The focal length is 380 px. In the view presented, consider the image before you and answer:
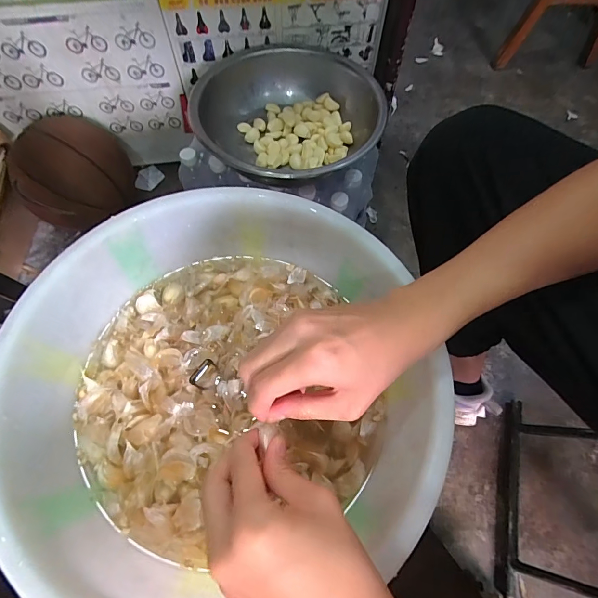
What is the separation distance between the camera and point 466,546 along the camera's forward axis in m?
0.640

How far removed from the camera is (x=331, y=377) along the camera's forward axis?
23.4 cm

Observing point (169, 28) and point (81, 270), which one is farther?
point (169, 28)

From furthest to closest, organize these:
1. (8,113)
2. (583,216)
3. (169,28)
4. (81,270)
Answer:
(8,113) > (169,28) > (81,270) > (583,216)

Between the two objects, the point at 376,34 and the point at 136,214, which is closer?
the point at 136,214

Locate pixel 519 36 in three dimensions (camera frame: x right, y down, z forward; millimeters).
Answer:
(676, -803, 1154)

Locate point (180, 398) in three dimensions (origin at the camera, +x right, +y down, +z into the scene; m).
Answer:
(-0.125, 0.105, 0.397)

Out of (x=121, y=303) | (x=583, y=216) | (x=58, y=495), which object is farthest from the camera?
(x=121, y=303)

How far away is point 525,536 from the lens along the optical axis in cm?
64.9

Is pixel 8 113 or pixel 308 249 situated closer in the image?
pixel 308 249

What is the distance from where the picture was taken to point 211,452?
0.369 metres

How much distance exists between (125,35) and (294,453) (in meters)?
0.779

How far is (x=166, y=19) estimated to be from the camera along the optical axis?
0.681 m

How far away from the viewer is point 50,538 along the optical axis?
0.289 meters

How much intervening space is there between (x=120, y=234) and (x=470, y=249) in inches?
13.15

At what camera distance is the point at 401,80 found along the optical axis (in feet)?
3.758

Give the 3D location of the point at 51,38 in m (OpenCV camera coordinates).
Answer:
(-0.447, -0.471, 0.682)

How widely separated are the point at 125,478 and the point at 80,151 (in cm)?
63.2

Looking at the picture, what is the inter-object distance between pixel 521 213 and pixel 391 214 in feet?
2.190

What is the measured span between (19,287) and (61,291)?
4.3 cm

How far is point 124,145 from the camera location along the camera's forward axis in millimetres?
907

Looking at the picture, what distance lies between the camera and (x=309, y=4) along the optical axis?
2.259ft

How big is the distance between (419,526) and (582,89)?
4.701 ft
